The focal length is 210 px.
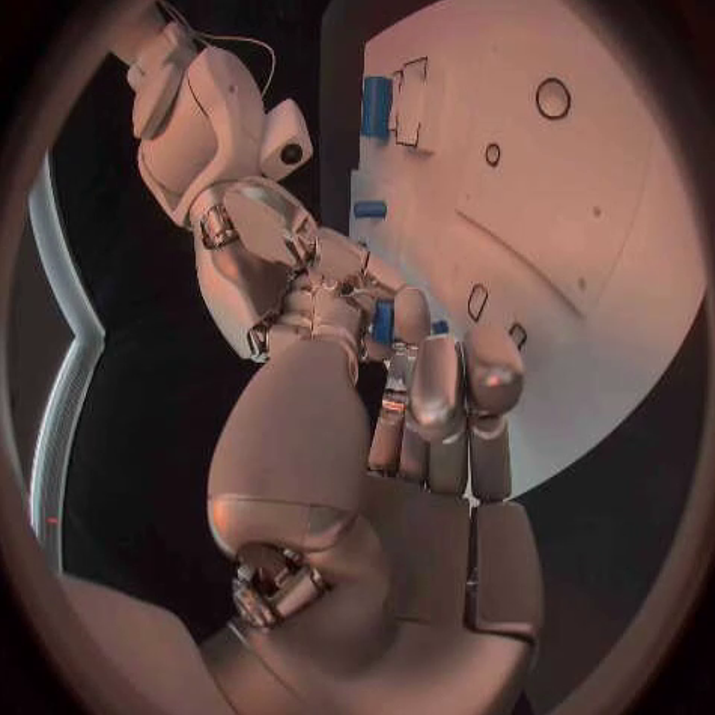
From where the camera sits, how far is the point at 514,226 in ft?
0.318

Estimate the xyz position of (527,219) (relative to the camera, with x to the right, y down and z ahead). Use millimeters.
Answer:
(101, -67, 87)

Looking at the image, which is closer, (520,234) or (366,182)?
(520,234)

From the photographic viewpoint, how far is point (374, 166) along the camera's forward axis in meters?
0.215

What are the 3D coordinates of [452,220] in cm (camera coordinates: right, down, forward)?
(7.5, -8.8, 14.1)

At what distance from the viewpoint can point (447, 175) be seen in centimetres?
13.0

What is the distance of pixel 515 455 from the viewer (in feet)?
0.430

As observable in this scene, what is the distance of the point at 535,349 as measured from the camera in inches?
4.11

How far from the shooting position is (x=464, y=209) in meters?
0.127

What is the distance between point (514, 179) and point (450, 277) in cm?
8.2

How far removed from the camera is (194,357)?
0.824 meters

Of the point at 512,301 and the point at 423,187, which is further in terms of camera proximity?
the point at 423,187

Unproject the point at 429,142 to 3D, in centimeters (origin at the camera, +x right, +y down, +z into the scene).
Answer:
(5.9, -14.5, 13.1)

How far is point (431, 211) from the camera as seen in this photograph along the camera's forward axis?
0.519 feet

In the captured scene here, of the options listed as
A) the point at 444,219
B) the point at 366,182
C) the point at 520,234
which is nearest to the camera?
the point at 520,234

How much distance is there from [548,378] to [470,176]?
0.124m

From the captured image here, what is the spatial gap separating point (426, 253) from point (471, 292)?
0.057 m

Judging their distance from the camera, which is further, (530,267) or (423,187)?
(423,187)

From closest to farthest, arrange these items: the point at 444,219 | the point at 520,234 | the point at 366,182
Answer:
the point at 520,234 < the point at 444,219 < the point at 366,182

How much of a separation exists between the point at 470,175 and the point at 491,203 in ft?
0.081

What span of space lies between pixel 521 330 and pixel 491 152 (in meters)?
0.098

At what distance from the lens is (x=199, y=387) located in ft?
2.496
